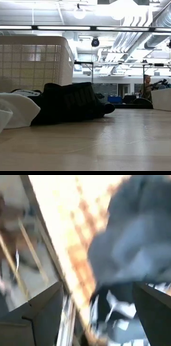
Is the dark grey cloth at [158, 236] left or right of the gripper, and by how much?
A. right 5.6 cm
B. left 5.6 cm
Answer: A
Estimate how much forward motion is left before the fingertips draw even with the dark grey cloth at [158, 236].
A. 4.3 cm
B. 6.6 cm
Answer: A
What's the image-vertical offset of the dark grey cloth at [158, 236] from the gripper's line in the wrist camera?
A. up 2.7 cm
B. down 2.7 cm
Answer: A
